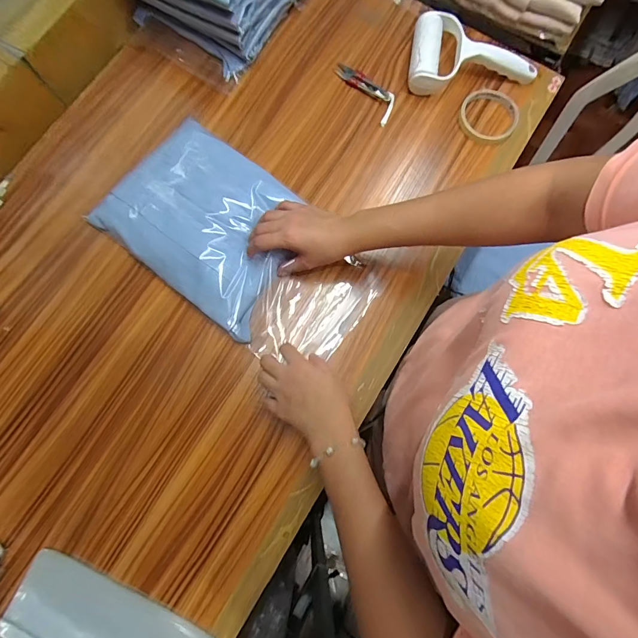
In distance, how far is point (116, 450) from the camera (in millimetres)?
469

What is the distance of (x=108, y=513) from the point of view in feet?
1.482

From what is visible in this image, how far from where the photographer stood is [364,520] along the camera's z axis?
1.102 feet

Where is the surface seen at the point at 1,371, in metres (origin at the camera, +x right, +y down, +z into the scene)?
(-0.415, 0.069, 0.490)

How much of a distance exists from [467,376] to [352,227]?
0.263 meters

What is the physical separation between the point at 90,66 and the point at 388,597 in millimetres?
804

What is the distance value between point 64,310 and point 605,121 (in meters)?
2.187

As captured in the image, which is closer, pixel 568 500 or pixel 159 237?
pixel 568 500

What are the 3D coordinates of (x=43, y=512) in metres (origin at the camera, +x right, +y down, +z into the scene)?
(-0.330, 0.232, 0.451)

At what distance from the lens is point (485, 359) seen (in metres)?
0.224

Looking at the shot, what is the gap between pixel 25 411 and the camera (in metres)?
0.486

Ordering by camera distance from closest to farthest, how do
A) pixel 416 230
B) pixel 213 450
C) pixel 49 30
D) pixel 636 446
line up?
1. pixel 636 446
2. pixel 416 230
3. pixel 213 450
4. pixel 49 30

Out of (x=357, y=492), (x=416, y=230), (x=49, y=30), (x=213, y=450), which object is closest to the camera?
(x=357, y=492)

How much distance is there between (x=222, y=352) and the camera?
1.627 feet

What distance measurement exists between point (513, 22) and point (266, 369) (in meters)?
0.634

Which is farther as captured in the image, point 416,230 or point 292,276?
point 292,276

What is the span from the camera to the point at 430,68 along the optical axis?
0.539 metres

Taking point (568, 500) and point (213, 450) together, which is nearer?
point (568, 500)

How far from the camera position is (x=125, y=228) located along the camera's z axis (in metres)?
0.500

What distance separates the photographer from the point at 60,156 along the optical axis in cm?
55.3

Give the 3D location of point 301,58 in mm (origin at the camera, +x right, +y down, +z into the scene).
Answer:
(-28, -414, 595)

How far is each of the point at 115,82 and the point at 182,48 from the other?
4.48 inches

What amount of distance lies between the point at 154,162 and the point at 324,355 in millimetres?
355
